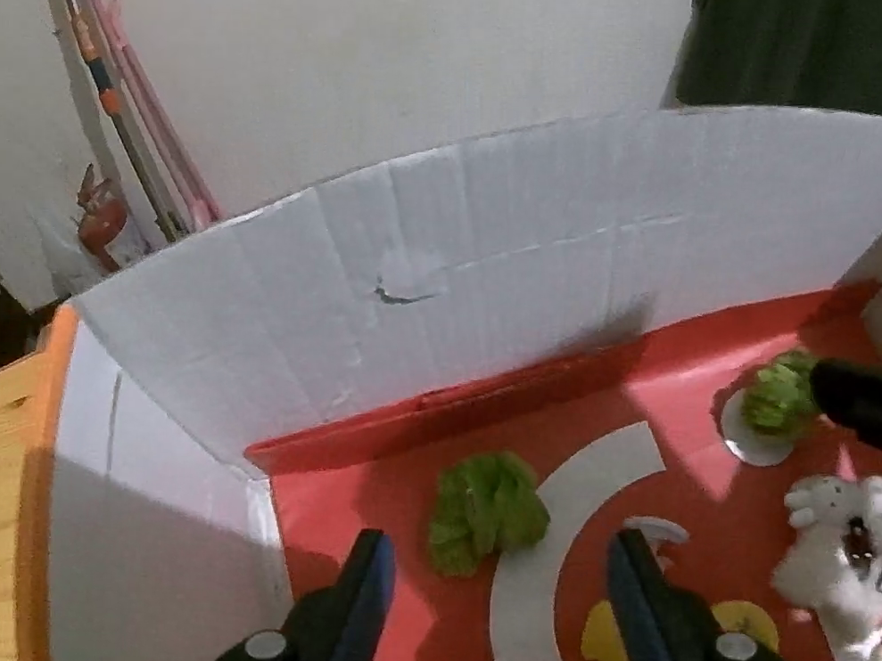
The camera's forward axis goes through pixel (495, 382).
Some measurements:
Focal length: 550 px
[request] What translation vector, in centimetres, points from the camera to the white plush rabbit? Axes: x right, y down, z forward.
[reply] (11.6, 4.7, 15.8)
